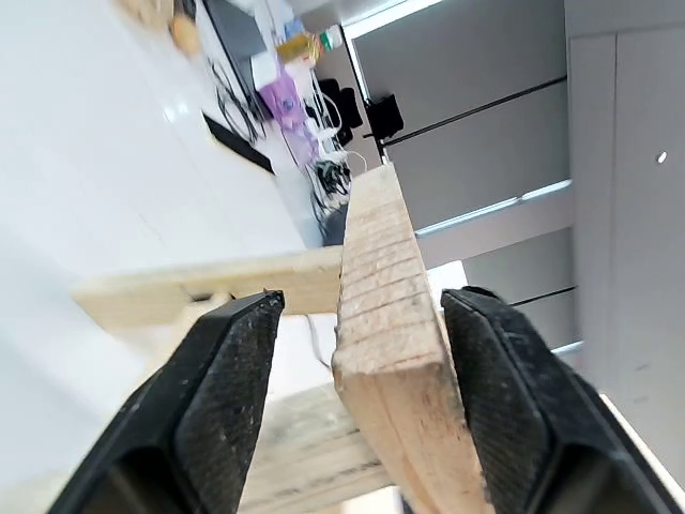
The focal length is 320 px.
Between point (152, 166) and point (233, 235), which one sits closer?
point (152, 166)

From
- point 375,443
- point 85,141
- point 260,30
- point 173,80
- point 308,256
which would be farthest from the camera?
point 260,30

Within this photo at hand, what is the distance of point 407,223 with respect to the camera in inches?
5.07

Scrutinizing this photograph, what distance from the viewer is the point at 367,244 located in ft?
0.404

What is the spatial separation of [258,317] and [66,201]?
0.814ft

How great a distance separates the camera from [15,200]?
8.02 inches

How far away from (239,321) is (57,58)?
1.138 feet

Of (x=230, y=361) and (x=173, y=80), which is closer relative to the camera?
(x=230, y=361)

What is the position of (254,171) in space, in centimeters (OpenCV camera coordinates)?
(-17.9, -19.3, 58.9)

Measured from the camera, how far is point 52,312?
205 mm

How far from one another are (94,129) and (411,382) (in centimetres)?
35.0

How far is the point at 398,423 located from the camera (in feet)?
0.272

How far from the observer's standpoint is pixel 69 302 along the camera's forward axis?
21.6cm

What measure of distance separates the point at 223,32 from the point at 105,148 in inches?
18.46

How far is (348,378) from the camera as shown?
7.7 centimetres

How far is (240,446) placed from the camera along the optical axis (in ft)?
0.234

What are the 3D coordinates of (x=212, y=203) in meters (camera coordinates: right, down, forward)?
(-0.183, -0.096, 0.423)

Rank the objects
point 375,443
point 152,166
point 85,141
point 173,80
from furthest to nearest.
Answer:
point 173,80 → point 152,166 → point 85,141 → point 375,443

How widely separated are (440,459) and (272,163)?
0.695 m

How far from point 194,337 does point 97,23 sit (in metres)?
0.432

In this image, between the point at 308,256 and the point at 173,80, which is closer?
the point at 308,256

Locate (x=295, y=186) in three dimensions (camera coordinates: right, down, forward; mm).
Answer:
(-141, -225, 802)

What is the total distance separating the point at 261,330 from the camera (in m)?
0.087
